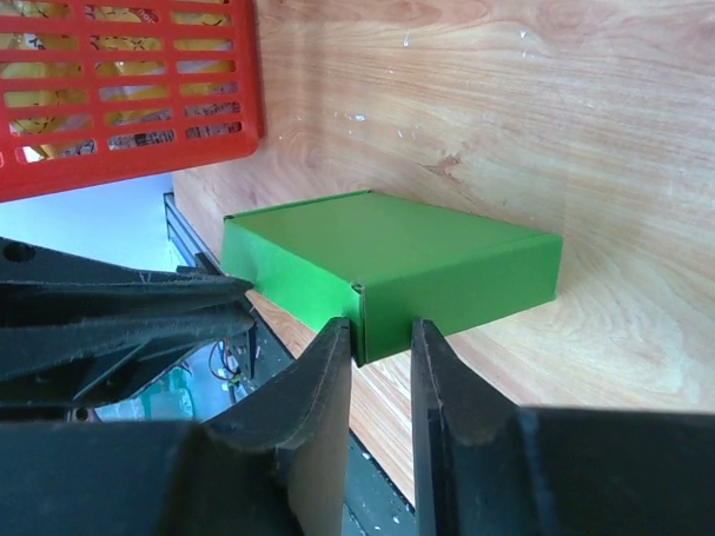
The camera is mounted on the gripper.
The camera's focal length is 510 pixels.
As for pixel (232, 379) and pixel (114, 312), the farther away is pixel (232, 379).
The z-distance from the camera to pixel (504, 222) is 7.6 inches.
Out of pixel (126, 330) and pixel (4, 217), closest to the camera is pixel (126, 330).
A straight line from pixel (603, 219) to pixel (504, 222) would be 1.7 inches long.
